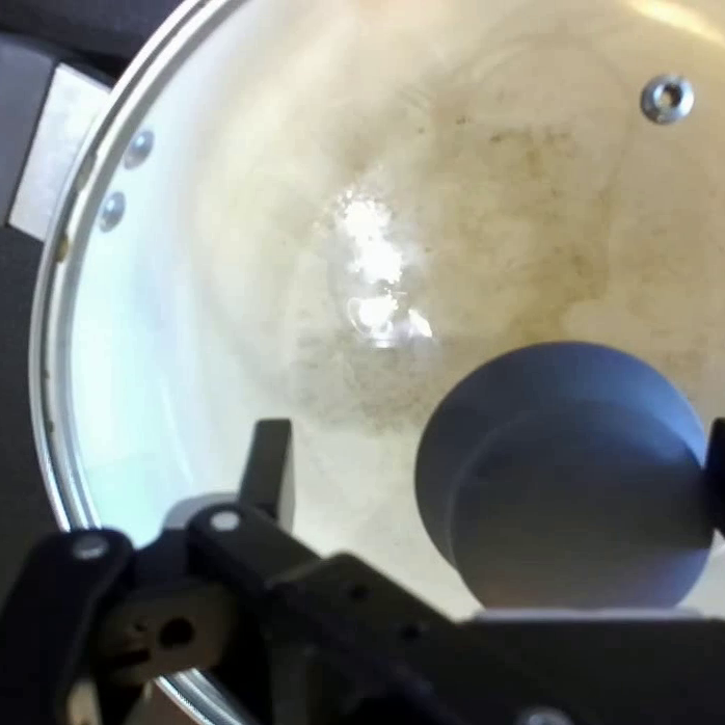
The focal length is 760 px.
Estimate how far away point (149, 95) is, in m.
0.18
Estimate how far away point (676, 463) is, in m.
0.15
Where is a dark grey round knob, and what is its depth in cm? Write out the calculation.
Pixel: (568, 474)
Opposite edges: (415, 476), (703, 476)
Size in the image = 703 - 415 = 288 px
True size ≈ 5.9 cm
Depth = focal length * true size / size in the image = 760 * 5.9 / 288 = 15.6 cm
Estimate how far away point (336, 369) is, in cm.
27.5
